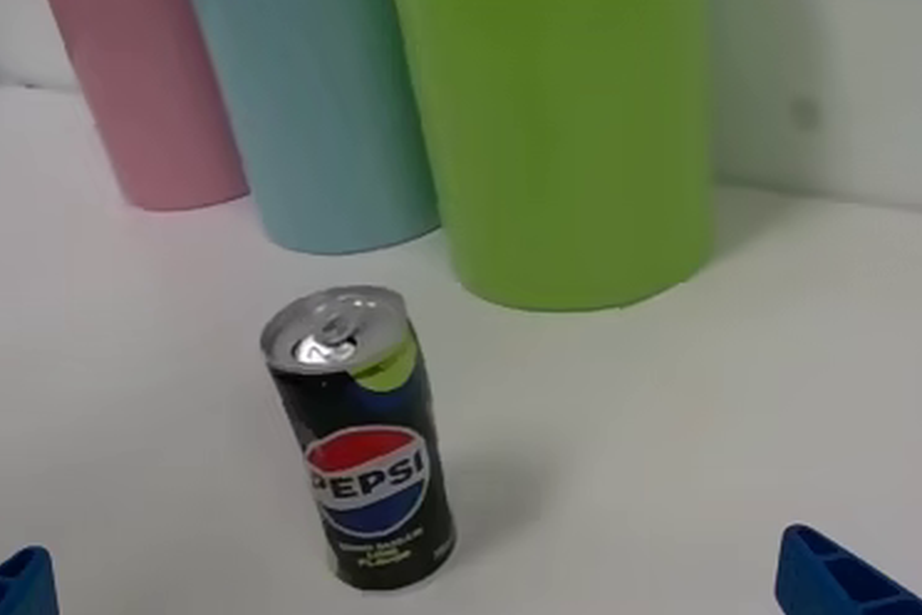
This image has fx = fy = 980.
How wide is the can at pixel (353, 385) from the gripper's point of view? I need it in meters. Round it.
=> 0.05 meters
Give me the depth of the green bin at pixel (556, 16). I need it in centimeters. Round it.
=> 42 centimeters
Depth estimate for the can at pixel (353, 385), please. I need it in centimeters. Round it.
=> 31 centimeters
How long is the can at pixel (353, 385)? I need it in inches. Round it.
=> 4 inches
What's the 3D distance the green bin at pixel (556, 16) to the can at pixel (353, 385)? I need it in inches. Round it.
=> 8 inches
